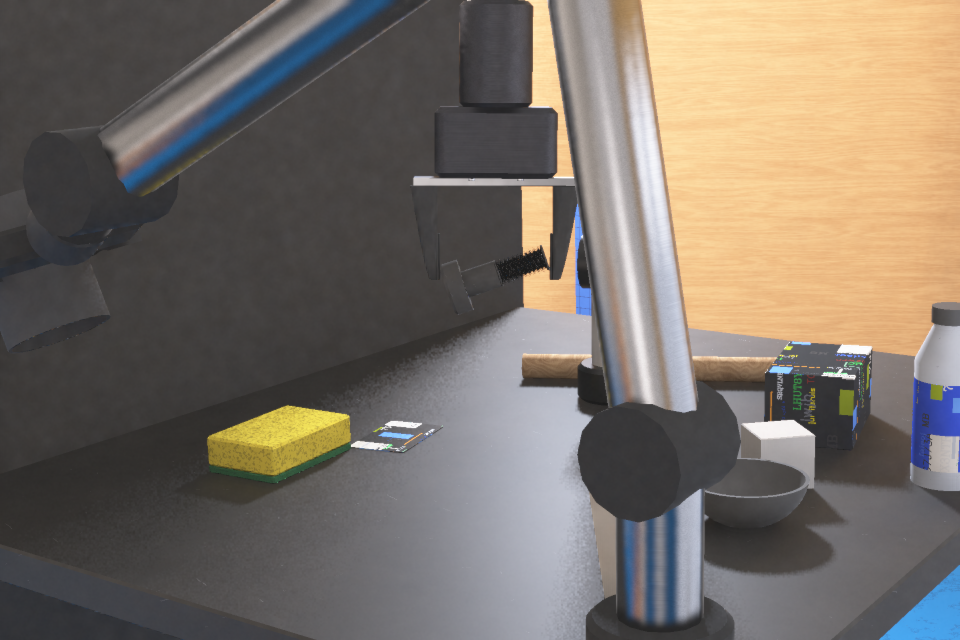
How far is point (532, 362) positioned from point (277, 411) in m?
0.31

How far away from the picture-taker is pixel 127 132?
0.95 meters

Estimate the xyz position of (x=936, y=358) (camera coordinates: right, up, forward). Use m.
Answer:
(0.355, -0.030, 1.197)

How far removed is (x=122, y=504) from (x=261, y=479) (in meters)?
0.12

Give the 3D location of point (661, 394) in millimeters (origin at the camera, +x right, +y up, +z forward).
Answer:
(100, -41, 853)

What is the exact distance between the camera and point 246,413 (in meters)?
1.48

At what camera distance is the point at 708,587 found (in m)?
1.03

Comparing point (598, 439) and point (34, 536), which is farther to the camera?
point (34, 536)

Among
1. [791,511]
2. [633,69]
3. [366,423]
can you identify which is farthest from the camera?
[366,423]

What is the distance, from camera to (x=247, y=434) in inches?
51.09

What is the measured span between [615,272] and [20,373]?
0.67 metres

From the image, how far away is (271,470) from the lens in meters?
1.26

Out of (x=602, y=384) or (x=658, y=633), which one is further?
(x=602, y=384)

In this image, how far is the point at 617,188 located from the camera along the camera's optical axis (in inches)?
33.06

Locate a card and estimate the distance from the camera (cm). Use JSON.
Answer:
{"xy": [396, 436], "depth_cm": 138.9}

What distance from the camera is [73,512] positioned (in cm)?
121.0

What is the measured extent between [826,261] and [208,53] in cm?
311.1

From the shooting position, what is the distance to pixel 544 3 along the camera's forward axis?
3811 millimetres

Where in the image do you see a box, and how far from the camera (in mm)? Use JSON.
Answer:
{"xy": [821, 391], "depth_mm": 1317}
